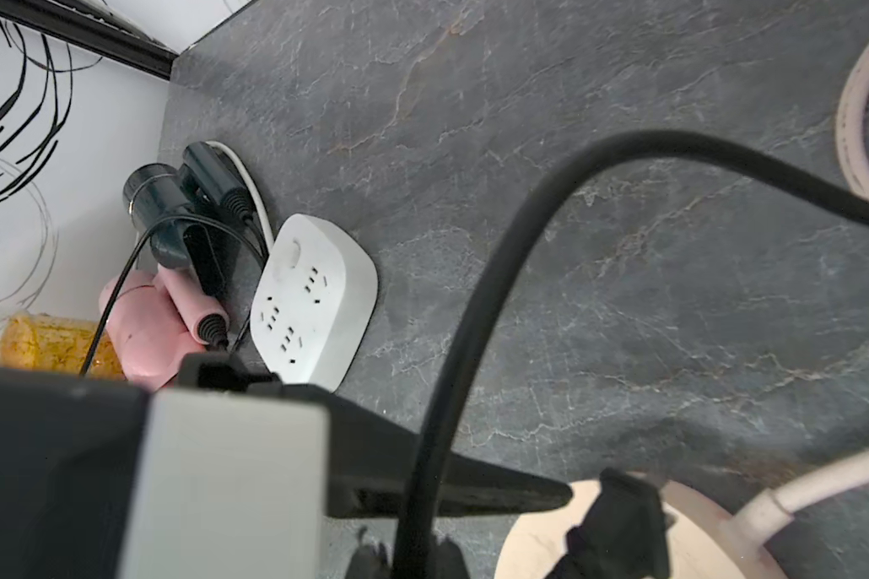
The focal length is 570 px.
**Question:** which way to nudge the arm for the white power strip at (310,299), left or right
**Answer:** left

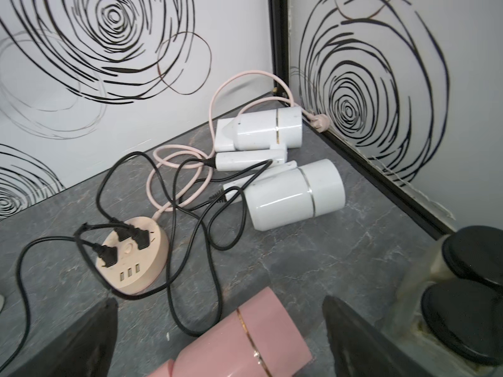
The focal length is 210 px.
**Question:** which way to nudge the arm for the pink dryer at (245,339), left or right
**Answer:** right

